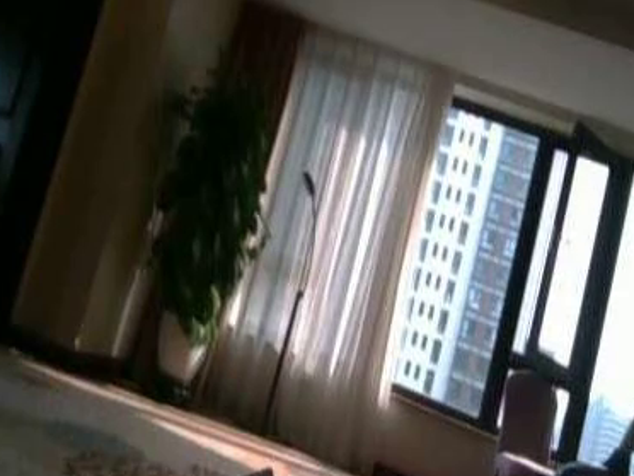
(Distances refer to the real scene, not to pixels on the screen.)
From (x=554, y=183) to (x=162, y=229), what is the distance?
9.285 ft

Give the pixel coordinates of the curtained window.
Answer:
[507, 297]

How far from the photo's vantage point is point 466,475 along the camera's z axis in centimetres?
362.8

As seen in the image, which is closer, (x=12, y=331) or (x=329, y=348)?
(x=12, y=331)

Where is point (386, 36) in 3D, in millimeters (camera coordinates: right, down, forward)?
(501, -1074, 4038)

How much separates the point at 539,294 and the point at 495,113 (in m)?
1.152

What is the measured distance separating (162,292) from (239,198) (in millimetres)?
778

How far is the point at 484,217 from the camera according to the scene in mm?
4136

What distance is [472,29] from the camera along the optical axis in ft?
11.388

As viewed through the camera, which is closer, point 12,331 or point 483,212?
point 12,331

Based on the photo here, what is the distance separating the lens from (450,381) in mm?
3957

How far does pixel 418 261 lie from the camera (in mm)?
4176

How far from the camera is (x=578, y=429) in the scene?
3693 millimetres

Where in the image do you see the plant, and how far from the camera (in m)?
(212,195), 3.427 m

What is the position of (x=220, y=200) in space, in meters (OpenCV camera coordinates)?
(-0.575, -0.164, 3.467)

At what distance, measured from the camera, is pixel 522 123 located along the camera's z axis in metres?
4.173

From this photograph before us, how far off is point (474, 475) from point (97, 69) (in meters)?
3.080

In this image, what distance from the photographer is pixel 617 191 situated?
3.949 meters
